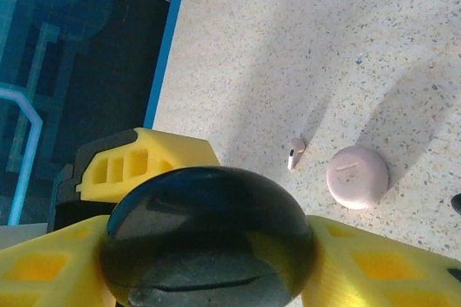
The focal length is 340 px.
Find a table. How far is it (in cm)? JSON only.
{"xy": [340, 1], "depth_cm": 33.9}
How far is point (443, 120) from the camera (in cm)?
23.4
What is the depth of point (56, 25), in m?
0.68
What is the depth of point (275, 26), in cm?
42.2
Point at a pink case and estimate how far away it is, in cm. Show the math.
Pixel: (356, 176)
Endpoints: (357, 145), (357, 209)
Apparent size = 209 - 145 = 64 px
Physical size ≈ 4.9 cm
Distance from the camera = focal length · physical size / apparent size = 340 · 4.9 / 64 = 26.0 cm
